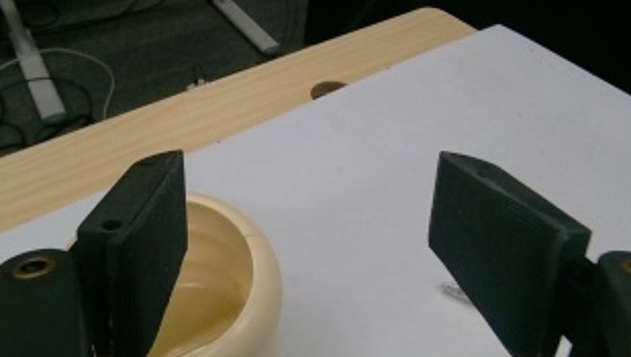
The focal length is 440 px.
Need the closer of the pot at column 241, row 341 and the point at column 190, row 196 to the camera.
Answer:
It looks like the pot at column 241, row 341 is nearer.
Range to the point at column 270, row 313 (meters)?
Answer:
Maybe 0.188 m.
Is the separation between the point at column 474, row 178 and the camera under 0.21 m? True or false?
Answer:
True
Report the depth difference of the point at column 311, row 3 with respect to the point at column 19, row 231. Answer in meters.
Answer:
Roughly 1.164 m farther from the camera.
